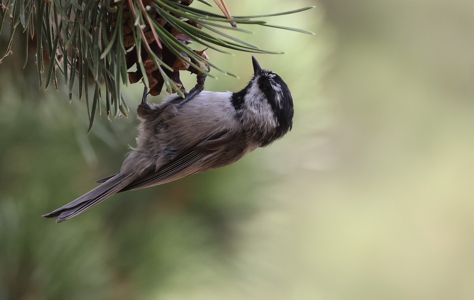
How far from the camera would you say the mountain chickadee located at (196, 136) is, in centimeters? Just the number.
29.8
